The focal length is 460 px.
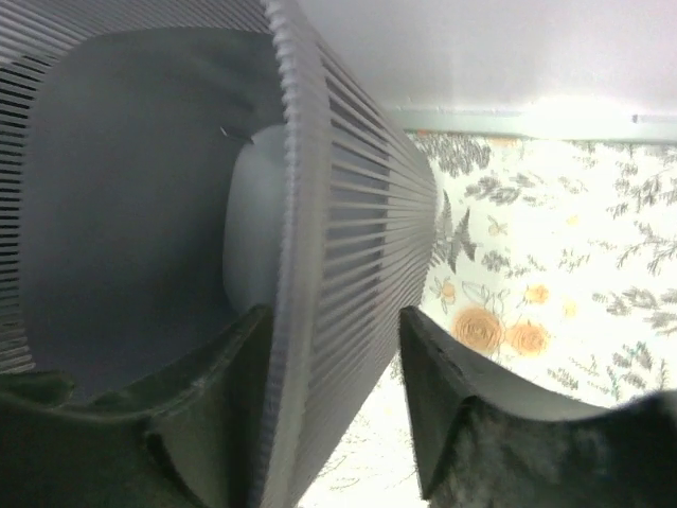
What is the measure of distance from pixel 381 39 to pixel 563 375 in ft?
1.00

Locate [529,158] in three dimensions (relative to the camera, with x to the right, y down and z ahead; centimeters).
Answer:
(17.2, -8.6, 41.5)

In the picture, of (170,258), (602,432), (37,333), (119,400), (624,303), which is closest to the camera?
(602,432)

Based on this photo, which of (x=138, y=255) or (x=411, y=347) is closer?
(x=411, y=347)

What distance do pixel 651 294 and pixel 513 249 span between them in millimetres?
108

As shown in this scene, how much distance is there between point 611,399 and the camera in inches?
13.63

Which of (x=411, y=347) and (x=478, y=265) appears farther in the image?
(x=478, y=265)

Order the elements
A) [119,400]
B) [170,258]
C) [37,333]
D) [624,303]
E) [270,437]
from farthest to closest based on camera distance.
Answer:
[170,258], [624,303], [37,333], [270,437], [119,400]

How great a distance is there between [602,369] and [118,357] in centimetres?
38.2

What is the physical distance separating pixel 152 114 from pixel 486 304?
1.026 feet

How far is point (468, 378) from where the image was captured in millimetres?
86

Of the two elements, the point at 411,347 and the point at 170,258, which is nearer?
the point at 411,347

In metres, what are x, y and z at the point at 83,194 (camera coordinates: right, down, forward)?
(-0.186, -0.043, 0.330)

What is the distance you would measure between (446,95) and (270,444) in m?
0.39

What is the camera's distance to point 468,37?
0.35 m

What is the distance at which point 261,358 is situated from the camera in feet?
0.37

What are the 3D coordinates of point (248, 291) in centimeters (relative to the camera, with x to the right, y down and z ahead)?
(-8.7, 3.6, 44.2)

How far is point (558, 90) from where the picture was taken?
386mm

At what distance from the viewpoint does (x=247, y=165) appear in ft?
1.53

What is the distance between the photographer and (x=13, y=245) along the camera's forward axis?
296 millimetres

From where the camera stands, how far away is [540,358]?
1.208 ft

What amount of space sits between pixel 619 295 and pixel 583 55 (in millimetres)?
187

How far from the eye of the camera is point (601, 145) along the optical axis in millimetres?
399
